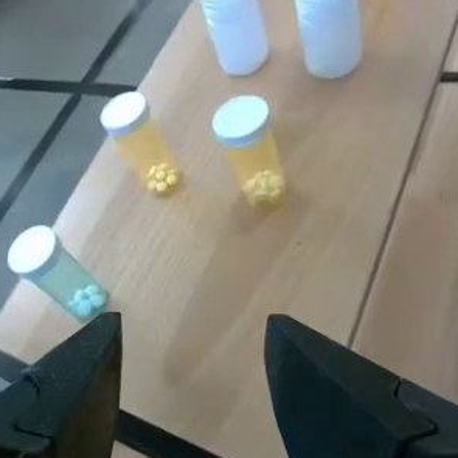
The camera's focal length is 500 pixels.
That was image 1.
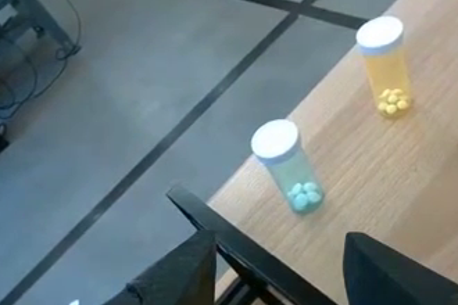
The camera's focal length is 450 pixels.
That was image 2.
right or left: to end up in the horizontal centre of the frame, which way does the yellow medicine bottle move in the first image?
right

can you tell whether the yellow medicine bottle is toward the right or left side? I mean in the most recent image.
right

